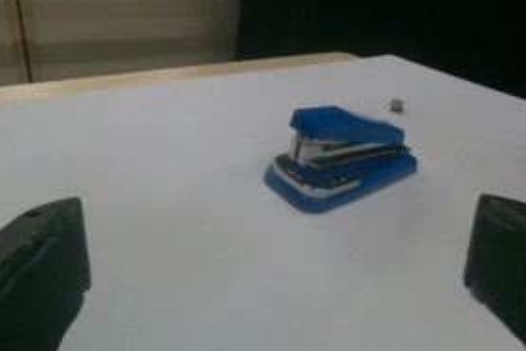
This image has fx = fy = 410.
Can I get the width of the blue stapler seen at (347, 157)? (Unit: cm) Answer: 7.1
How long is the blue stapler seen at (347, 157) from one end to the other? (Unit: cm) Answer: 10.8
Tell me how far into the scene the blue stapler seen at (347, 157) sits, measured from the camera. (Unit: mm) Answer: 299
